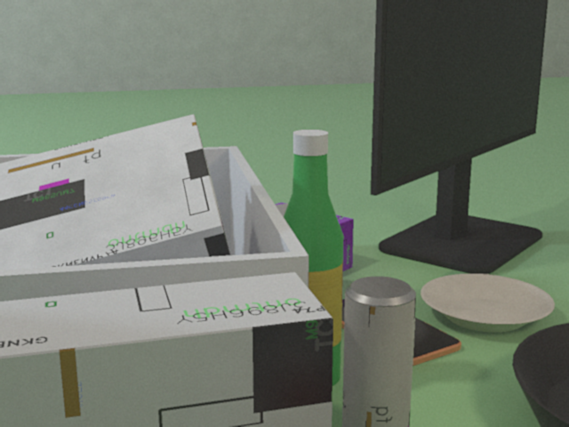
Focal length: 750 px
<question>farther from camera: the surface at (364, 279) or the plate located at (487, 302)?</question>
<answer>the plate located at (487, 302)</answer>
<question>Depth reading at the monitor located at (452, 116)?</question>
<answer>0.979 m</answer>
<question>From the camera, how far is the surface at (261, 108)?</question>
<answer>2.352 m</answer>
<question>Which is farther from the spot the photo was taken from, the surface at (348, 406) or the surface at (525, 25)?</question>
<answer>the surface at (525, 25)</answer>
